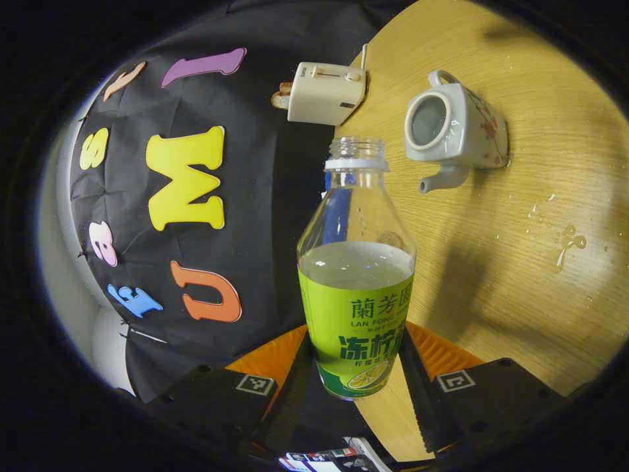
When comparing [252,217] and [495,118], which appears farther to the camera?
[252,217]

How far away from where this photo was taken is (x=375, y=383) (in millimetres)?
103

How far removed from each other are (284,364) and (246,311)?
0.682m

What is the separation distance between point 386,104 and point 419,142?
254 mm

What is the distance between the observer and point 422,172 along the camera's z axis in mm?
236

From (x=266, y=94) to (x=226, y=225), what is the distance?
18.39 inches

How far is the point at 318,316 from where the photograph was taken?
95mm

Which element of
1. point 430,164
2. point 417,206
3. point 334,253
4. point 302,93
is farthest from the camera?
point 302,93

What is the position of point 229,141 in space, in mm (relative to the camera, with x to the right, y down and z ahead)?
(-260, -304, 512)

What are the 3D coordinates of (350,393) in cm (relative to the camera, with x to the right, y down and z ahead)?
(1.8, 12.7, 10.5)

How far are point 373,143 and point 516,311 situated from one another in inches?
7.67

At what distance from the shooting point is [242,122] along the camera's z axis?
1.615 feet

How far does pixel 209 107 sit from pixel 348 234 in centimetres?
66.4

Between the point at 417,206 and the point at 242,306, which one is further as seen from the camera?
the point at 242,306

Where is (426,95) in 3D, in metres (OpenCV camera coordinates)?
(0.080, -0.128, 0.109)

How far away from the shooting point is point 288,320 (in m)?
0.713

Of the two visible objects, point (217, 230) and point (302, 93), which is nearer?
point (302, 93)

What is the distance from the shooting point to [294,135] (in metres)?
0.534

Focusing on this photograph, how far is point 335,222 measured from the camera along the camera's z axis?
9.1 centimetres

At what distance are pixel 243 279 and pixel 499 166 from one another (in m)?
0.704

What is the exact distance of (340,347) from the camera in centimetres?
9.3

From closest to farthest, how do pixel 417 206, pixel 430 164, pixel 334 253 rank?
pixel 334 253
pixel 430 164
pixel 417 206

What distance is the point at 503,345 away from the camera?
106 millimetres
